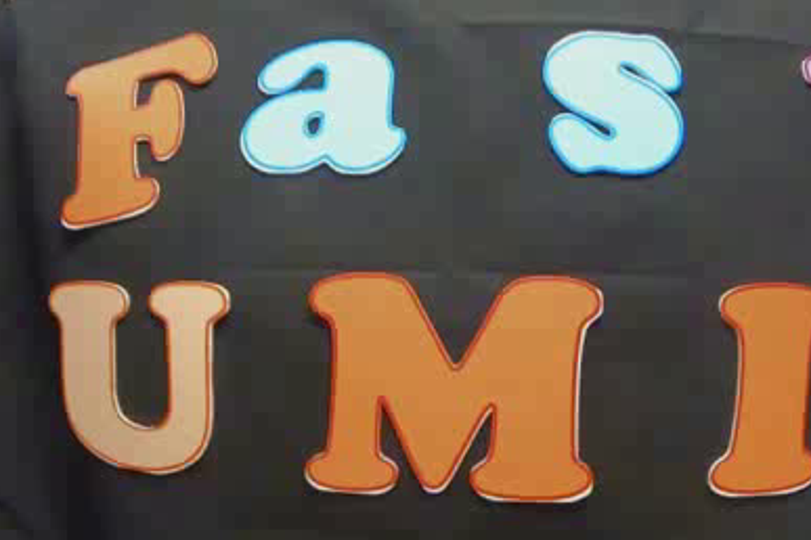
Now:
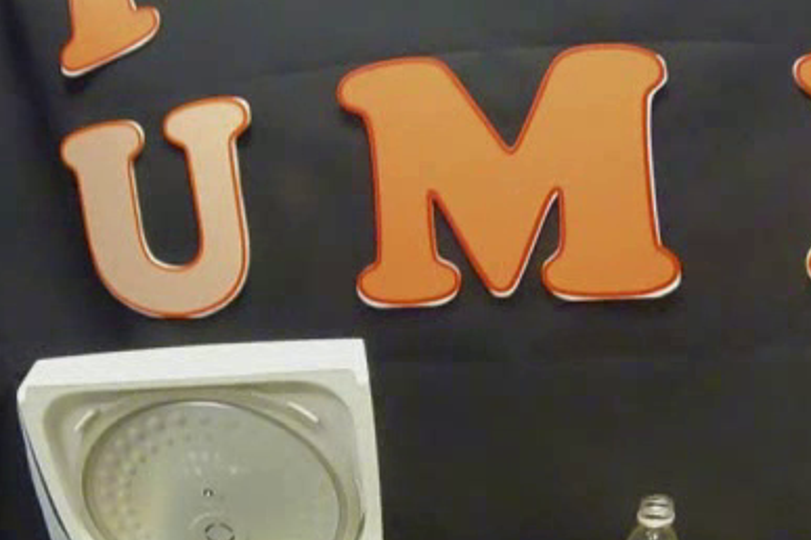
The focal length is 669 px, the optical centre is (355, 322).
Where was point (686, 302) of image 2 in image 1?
[593, 506]
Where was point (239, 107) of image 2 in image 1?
[220, 294]
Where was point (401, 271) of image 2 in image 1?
[346, 461]
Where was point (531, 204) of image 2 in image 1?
[467, 416]
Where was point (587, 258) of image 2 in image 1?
[511, 466]
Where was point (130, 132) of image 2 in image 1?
[117, 296]
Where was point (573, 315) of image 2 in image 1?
[492, 512]
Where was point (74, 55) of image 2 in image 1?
[75, 209]
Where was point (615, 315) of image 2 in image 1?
[529, 514]
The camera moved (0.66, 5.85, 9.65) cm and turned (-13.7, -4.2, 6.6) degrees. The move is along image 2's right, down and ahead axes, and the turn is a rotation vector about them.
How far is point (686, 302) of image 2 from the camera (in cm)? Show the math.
In image 1: (593, 506)
Lens distortion: too large to triangulate
Depth by eye ≈ 66.2 cm
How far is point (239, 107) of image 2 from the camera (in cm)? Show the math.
In image 1: (220, 294)
Lens distortion: too large to triangulate
Depth by eye ≈ 80.2 cm
